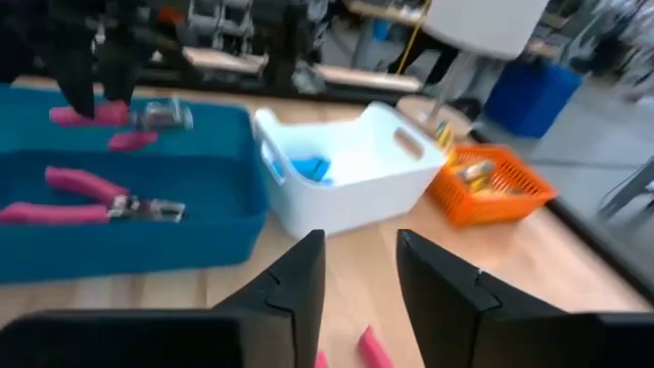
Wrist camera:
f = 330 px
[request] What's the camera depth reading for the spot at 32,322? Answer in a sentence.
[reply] The spot at 32,322 sits about 3.5 cm away.
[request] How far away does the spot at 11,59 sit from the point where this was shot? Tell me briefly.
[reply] About 41.7 cm.
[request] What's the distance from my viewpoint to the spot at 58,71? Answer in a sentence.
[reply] It's 25.0 cm away.
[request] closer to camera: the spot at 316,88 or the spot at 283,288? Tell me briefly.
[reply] The spot at 283,288, it seems.
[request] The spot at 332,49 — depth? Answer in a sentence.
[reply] It's roughly 327.1 cm from the lens.
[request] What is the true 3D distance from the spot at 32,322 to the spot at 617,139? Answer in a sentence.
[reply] It's about 490.3 cm.
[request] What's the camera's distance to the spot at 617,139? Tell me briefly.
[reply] Looks like 366.0 cm.
